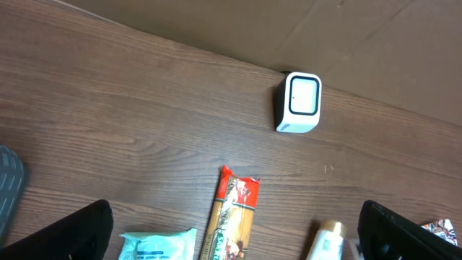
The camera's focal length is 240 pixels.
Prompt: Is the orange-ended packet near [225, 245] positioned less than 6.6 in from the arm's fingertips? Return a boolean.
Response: False

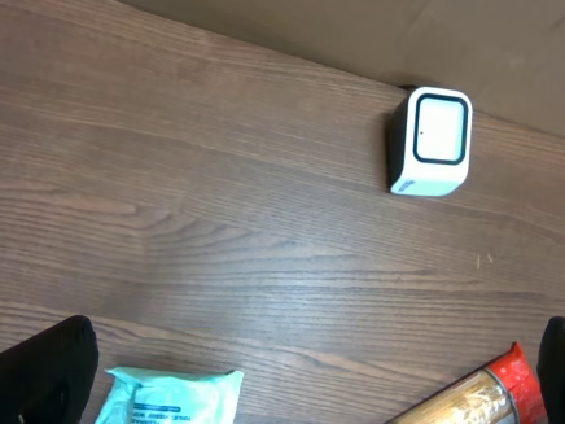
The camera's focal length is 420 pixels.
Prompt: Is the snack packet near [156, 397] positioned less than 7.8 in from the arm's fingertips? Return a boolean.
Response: False

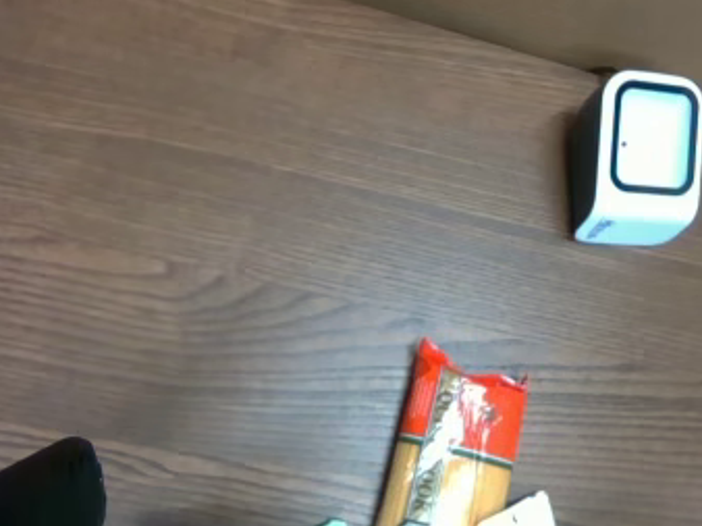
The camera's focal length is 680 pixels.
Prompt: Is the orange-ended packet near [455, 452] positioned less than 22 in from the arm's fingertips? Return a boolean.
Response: True

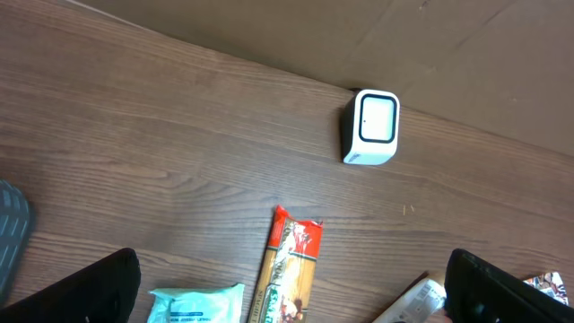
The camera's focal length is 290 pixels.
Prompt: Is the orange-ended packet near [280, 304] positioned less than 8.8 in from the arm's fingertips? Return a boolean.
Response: False

